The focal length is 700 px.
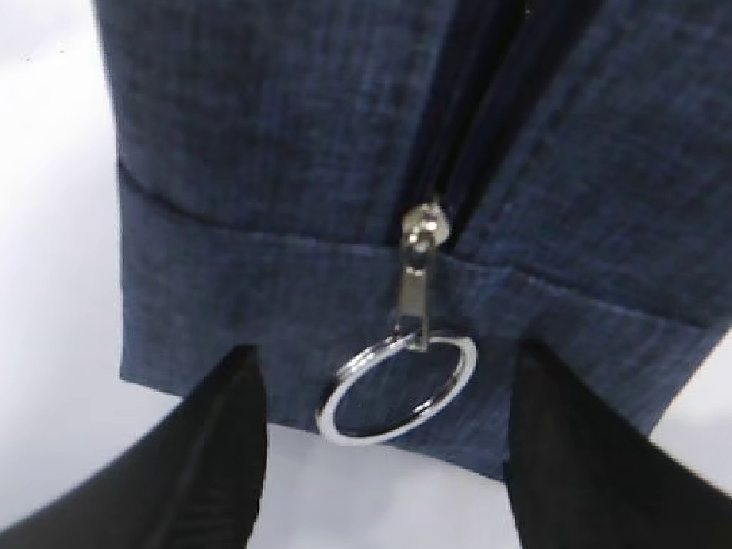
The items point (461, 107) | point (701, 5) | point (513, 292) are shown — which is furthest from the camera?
point (513, 292)

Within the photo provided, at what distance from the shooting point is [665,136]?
7.9cm

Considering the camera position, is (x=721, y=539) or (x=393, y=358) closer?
(x=721, y=539)

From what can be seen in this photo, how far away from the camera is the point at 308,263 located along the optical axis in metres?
0.108

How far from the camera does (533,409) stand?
10.2cm

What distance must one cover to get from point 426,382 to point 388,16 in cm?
7.6

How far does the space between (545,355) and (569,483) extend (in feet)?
0.085

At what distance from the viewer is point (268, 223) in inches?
3.98

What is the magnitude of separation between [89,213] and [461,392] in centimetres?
13.7

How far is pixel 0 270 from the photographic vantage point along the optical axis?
20.9 cm

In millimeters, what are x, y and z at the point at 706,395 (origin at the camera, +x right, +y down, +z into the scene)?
(88, 31, 181)

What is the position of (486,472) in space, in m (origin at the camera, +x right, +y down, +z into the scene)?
(0.029, 0.047, 0.169)

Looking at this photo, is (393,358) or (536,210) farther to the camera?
(393,358)

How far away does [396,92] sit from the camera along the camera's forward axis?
0.278 feet

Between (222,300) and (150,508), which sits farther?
(222,300)

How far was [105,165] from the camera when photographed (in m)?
0.228

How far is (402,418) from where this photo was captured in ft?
0.468

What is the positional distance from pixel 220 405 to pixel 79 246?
13.6 cm

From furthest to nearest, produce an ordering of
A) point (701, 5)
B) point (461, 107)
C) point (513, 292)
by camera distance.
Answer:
point (513, 292) → point (461, 107) → point (701, 5)

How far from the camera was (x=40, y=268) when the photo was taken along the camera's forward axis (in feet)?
0.685

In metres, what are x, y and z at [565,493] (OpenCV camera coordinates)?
(0.025, 0.028, 0.089)

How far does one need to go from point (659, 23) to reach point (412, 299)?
0.181ft
